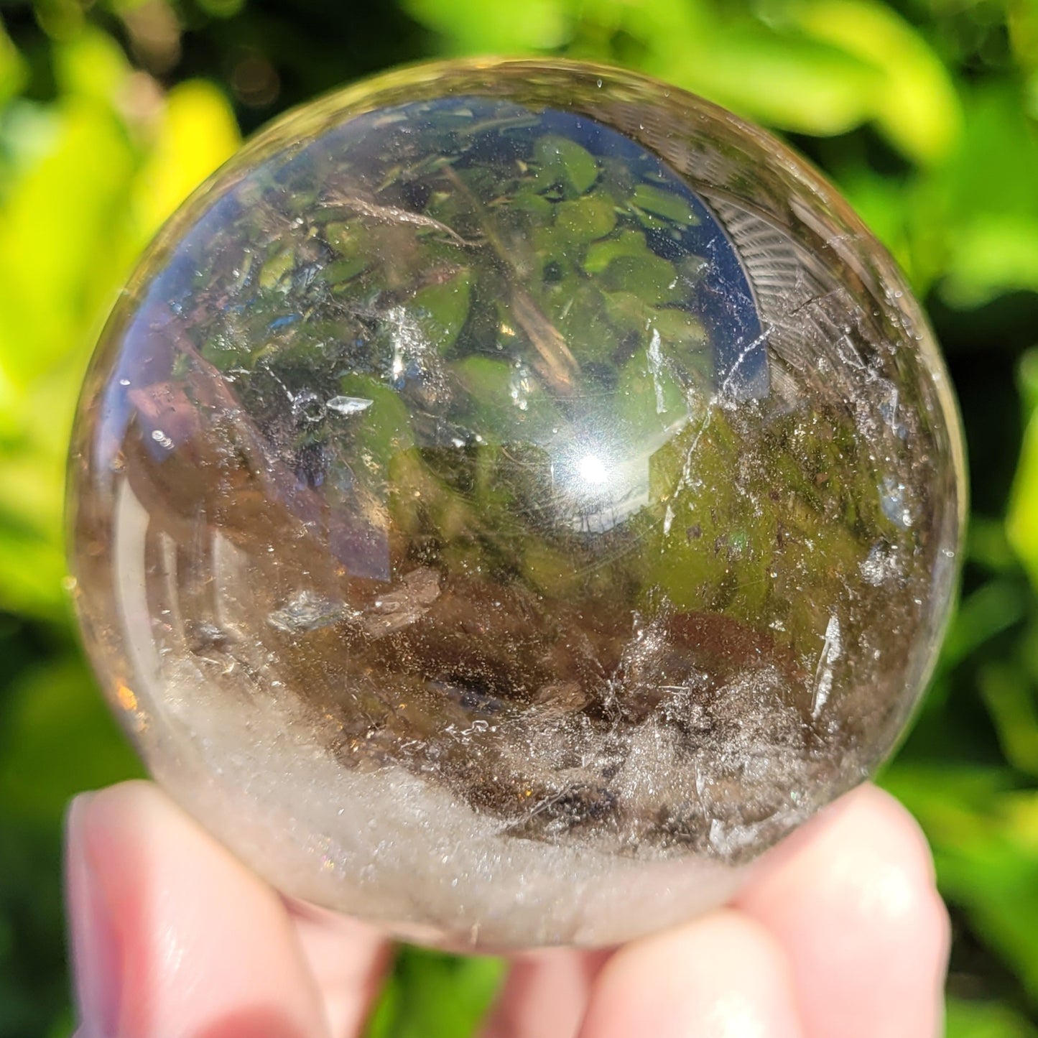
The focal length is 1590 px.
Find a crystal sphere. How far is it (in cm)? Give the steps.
Location: (512, 503)
Opposite edges: (138, 740), (891, 267)
Span in pixels = √((891 − 138)² + (740 − 267)²) = 889 px
Actual span ≈ 6.1 cm
Distance from the camera = focal length × actual span ÷ span in pixels = 1590 × 6.1 ÷ 889 = 10.9 cm
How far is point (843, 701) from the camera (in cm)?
11.4
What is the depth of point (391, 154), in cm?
11.3
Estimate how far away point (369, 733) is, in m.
0.108
